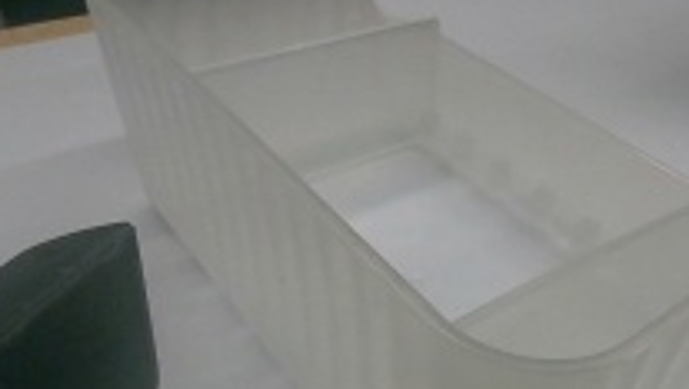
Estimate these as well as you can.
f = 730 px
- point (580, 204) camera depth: 11 inches
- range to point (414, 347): 5 inches
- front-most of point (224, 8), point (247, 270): Point (247, 270)
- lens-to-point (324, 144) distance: 12 inches
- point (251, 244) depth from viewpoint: 8 inches
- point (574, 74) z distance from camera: 16 inches
